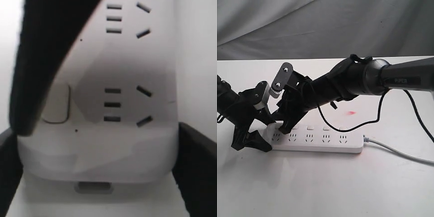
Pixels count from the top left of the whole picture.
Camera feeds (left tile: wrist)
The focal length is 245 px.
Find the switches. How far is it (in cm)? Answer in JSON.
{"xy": [56, 104], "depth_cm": 10.4}
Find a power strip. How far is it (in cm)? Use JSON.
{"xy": [135, 77], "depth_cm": 10.9}
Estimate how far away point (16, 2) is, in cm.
14.7
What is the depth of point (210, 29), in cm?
15.4
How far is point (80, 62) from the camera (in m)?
0.111
